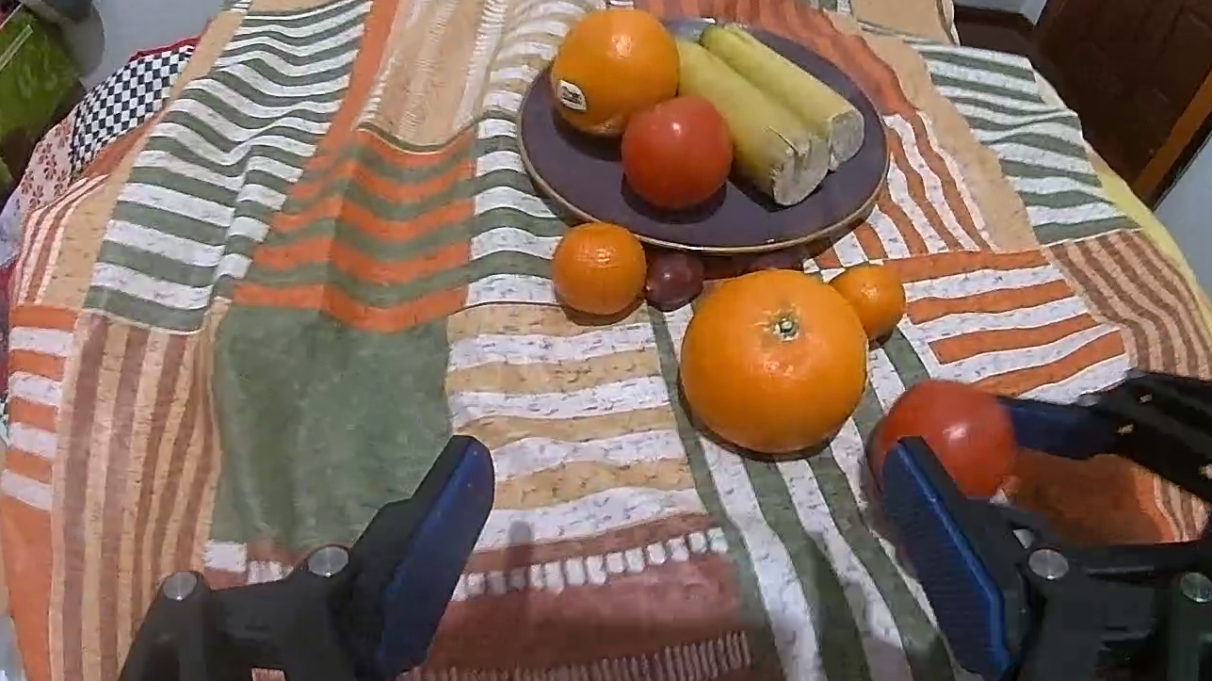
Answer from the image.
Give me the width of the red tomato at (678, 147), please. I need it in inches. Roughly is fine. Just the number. 2
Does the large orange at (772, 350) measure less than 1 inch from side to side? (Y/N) N
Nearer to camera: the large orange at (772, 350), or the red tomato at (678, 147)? large orange
